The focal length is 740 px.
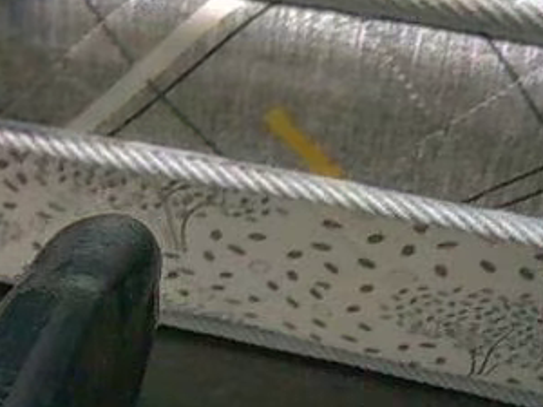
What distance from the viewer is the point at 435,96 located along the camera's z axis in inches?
9.34

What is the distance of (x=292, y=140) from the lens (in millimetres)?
262

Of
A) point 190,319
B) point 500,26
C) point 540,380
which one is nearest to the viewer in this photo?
point 500,26

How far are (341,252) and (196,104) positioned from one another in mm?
84

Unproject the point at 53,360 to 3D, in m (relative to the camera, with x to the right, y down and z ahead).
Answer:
(-0.019, 0.014, 0.066)

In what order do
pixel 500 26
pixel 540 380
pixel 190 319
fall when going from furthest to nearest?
pixel 190 319
pixel 540 380
pixel 500 26

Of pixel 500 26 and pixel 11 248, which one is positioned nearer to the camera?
pixel 500 26

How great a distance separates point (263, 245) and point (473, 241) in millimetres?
90

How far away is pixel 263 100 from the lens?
0.26m

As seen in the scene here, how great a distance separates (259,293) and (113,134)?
0.351ft

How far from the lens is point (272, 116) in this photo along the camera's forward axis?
0.26 meters

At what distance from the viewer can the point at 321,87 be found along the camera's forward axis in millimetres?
248

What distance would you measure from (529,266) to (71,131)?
0.18m

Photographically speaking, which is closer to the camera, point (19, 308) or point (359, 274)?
point (19, 308)

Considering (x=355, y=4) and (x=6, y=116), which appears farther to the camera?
(x=6, y=116)

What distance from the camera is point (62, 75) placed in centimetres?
27.7

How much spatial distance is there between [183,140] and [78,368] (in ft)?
0.70

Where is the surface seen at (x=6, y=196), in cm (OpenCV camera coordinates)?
(-12.0, -0.3, 34.0)

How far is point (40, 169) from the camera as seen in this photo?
315 millimetres

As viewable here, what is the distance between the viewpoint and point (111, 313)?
3.06 inches

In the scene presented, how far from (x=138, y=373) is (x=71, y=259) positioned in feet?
0.06

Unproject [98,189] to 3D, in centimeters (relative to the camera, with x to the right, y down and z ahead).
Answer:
(-7.2, -0.6, 31.5)

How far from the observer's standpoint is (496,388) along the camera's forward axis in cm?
35.8
